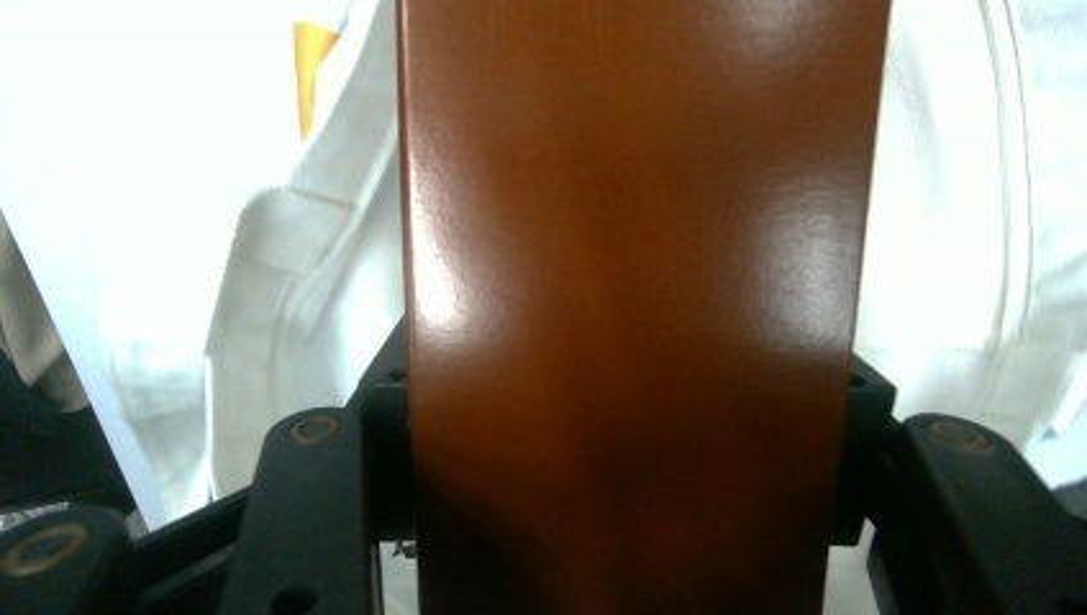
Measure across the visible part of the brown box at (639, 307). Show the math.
True size ~ 5.4 cm
Edge pixels: (408, 307), (854, 307)
Size in the image = 854 - 408 = 446 px
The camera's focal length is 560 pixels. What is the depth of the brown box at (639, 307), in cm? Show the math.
Distance = focal length * true size / size in the image = 560 * 5.4 / 446 = 6.8 cm
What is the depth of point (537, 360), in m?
0.069
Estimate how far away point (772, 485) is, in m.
0.071
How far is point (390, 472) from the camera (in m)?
0.079
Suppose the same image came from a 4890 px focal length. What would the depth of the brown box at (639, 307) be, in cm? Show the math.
Distance = focal length * true size / size in the image = 4890 * 5.4 / 446 = 59.2 cm
